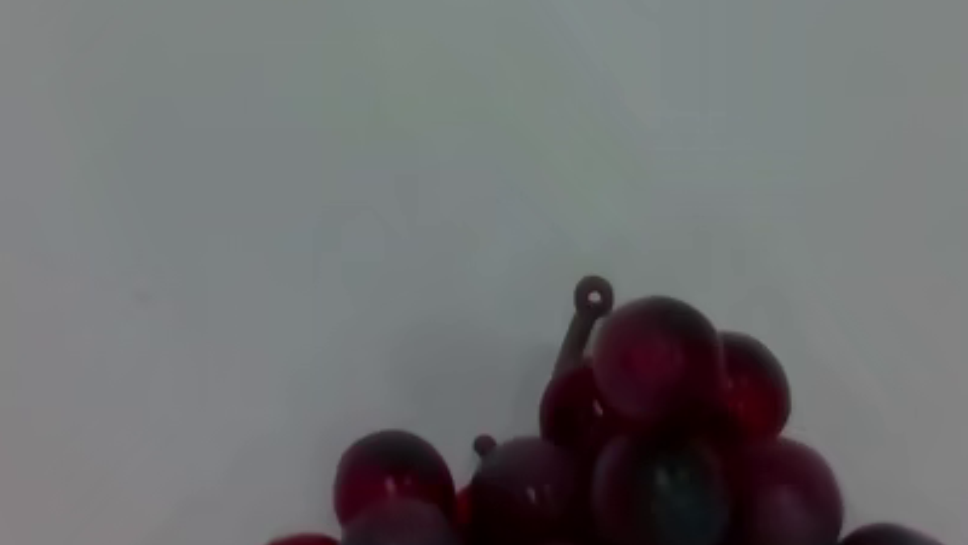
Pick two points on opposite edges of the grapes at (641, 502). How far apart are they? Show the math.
Physical size ≈ 1.7 cm
Edges: (591, 502), (732, 502)
Size in pixels = 732 - 591 = 141 px
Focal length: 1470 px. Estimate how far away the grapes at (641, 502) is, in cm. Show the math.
Distance = focal length * physical size / size in pixels = 1470 * 1.7 / 141 = 17.7 cm
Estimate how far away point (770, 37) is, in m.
0.287
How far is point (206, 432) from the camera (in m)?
0.259
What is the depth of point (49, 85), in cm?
29.2
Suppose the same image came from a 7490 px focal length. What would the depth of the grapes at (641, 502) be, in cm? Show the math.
Distance = focal length * physical size / size in pixels = 7490 * 1.7 / 141 = 90.3 cm
